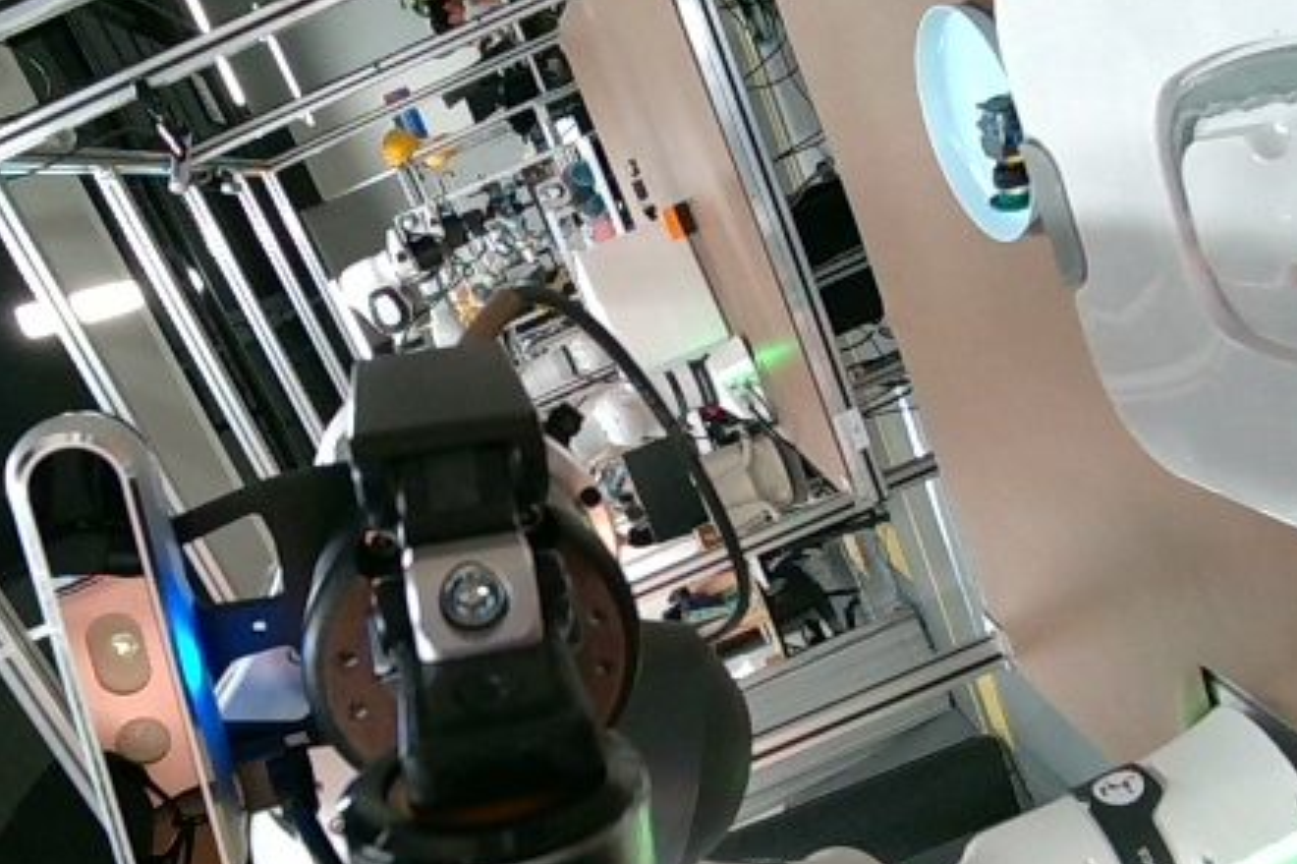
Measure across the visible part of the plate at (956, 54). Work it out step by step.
Actual size ≈ 17.6 cm
Opposite edges: (946, 8), (994, 236)
Size in pixels = √((994 − 946)² + (236 − 8)²) = 233 px
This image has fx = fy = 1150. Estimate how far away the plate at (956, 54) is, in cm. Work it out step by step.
Distance from the camera = focal length × actual size / size in pixels = 1150 × 17.6 / 233 = 86.9 cm
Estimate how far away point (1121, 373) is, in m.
0.477
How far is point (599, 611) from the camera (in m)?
0.271
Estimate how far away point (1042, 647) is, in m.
1.354
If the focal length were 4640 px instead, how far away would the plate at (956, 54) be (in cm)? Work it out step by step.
Distance from the camera = focal length × actual size / size in pixels = 4640 × 17.6 / 233 = 350.5 cm
